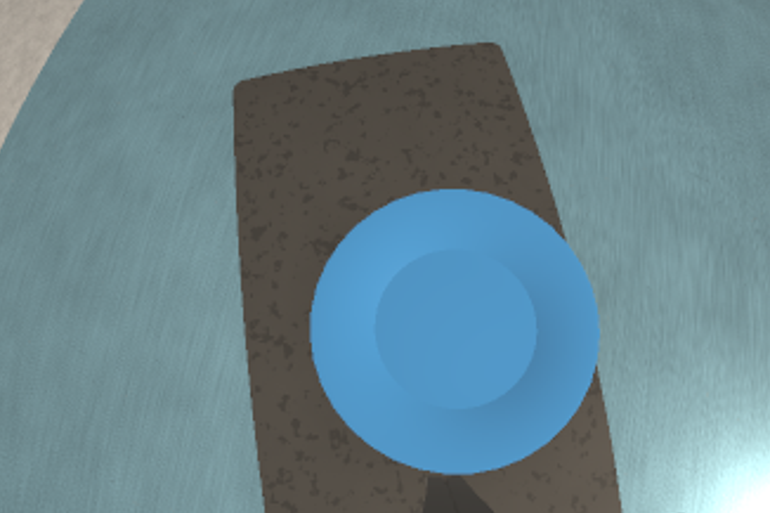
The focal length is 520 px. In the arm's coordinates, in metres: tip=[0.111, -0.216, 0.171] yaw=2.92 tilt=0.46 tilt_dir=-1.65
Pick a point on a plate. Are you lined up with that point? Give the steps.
Plate: at (454, 332)
Where the gripper would land: (423, 461)
Error right in the image ~ 0.021 m
Error up in the image ~ 0.083 m
Image right, in the arm's axes = (cos(yaw), sin(yaw)) = (cos(2.92), sin(2.92)) = (-0.976, 0.220)
Image up, in the arm's axes = (-sin(yaw), cos(yaw)) = (-0.220, -0.976)
Move = error right * image right + error up * image up = 0.021 * (-0.976, 0.220) + 0.083 * (-0.220, -0.976) = (-0.039, -0.076) m
Target = tip + move = (0.111, -0.216) + (-0.039, -0.076) = (0.072, -0.292) m
Length of the move = sqrt((-0.039)**2 + (-0.076)**2) = 0.085 m
Lined up (within 0.02 m)? 0.085 >= 0.02, so no
